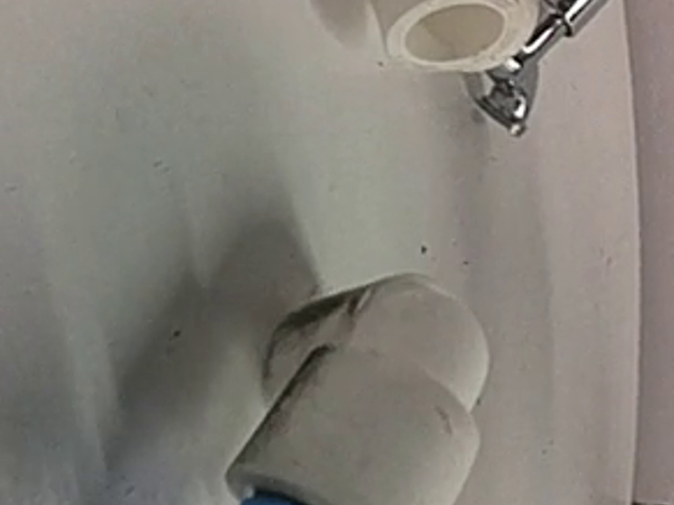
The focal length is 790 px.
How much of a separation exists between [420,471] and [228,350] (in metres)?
0.049

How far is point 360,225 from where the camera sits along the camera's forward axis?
0.661ft

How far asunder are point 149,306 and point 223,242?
2.4cm

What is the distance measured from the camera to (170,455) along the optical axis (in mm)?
140

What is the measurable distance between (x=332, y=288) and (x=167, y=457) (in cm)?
6.5

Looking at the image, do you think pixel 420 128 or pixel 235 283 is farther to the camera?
pixel 420 128

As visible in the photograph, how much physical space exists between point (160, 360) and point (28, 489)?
0.035m

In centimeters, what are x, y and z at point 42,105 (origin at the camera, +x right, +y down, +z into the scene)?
(-4.5, -2.3, 11.5)

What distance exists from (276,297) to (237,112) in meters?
0.041

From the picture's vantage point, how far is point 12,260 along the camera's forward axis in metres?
0.110

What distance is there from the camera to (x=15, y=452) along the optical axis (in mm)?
109

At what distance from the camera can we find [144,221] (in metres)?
0.134

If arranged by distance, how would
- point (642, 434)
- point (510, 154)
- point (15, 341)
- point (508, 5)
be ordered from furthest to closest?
point (642, 434) > point (510, 154) > point (508, 5) > point (15, 341)

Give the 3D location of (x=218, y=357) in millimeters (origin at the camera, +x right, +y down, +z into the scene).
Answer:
(-23, 21, 152)

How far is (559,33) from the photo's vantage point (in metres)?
0.237

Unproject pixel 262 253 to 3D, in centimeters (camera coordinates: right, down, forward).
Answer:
(-1.6, 0.0, 16.5)

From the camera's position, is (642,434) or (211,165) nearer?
(211,165)

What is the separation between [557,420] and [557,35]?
218 mm

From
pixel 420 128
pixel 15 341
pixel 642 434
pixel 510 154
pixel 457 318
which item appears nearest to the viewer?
pixel 15 341

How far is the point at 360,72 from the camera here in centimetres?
20.2

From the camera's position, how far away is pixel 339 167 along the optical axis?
0.192 meters

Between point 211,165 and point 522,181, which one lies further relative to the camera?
point 522,181

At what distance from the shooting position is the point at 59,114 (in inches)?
4.61
